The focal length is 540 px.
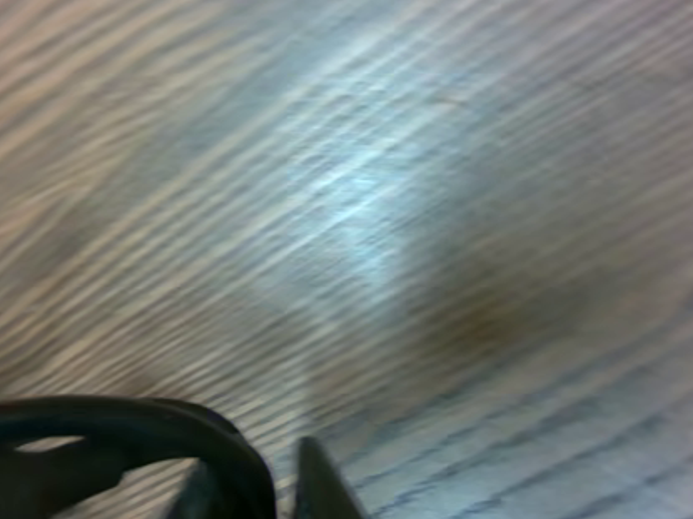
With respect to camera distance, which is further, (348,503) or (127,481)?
(127,481)

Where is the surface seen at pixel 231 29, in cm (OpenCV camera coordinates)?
(-3.0, -5.9, 13.7)

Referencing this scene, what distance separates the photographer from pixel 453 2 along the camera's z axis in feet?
0.43

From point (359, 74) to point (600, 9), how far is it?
54 mm

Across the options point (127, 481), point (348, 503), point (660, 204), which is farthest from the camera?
point (127, 481)

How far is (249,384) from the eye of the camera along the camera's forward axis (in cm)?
14.2

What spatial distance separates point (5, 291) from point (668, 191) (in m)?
0.17

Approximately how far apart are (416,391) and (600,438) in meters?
0.04

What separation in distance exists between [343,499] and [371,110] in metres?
0.09

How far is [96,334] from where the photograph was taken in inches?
5.82

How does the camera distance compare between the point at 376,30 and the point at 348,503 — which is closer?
the point at 348,503

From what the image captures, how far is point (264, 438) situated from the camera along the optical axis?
0.468 ft

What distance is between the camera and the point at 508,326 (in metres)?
0.13

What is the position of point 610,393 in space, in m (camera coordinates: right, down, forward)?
(0.059, 0.030, 0.130)

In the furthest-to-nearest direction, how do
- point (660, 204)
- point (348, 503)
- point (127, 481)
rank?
1. point (127, 481)
2. point (660, 204)
3. point (348, 503)

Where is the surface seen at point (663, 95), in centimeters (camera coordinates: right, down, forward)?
(6.8, -3.5, 12.5)

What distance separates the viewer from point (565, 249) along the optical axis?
0.13 m

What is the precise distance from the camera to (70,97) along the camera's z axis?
0.14m

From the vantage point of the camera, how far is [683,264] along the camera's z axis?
4.99 inches

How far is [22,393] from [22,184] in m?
0.06

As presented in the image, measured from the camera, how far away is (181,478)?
0.480 ft

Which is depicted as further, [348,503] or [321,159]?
[321,159]

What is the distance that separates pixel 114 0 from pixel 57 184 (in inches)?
2.09
